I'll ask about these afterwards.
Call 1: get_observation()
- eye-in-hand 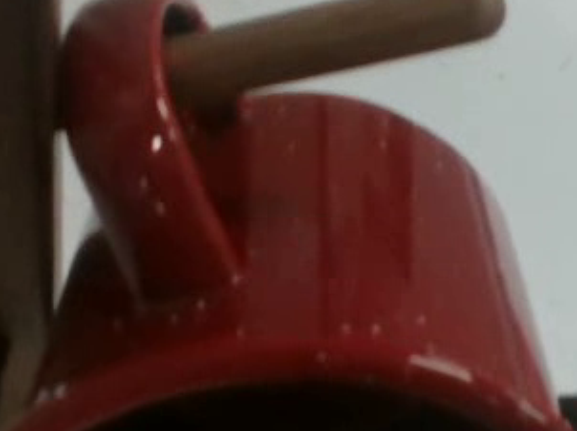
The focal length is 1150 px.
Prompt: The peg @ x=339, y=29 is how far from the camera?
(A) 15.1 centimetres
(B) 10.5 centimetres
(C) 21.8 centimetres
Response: (A)

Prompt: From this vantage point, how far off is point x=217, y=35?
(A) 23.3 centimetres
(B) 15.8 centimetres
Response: (B)

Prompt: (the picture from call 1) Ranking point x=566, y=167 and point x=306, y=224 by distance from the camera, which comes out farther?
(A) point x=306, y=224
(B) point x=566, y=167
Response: (B)

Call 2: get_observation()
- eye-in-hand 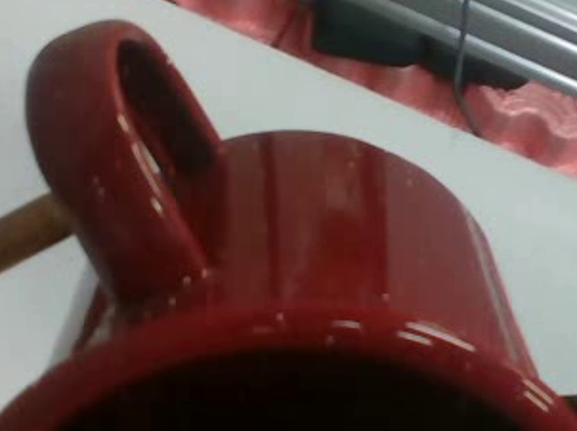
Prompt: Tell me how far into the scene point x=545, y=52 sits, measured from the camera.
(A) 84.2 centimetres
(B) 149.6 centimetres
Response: (A)

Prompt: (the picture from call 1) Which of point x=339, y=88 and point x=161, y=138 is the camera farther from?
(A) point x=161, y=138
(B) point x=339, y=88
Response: (B)

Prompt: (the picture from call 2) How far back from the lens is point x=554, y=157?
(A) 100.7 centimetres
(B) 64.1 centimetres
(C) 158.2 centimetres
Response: (A)

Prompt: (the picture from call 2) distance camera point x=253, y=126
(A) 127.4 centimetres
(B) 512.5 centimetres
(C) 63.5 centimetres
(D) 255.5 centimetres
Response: (C)

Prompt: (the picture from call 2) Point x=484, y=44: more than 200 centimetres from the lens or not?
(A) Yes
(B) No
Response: (B)

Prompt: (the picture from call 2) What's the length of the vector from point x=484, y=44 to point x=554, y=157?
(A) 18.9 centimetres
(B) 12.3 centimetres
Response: (A)

